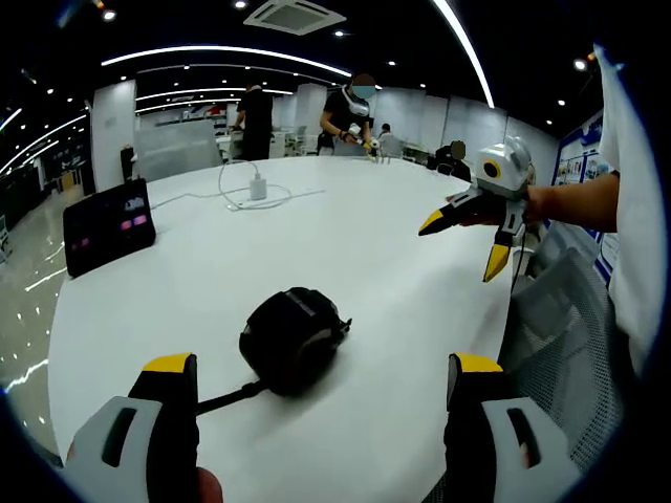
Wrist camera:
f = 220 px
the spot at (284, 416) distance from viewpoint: 15.2 centimetres
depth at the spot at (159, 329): 20.1 centimetres
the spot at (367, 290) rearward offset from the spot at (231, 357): 11.6 centimetres
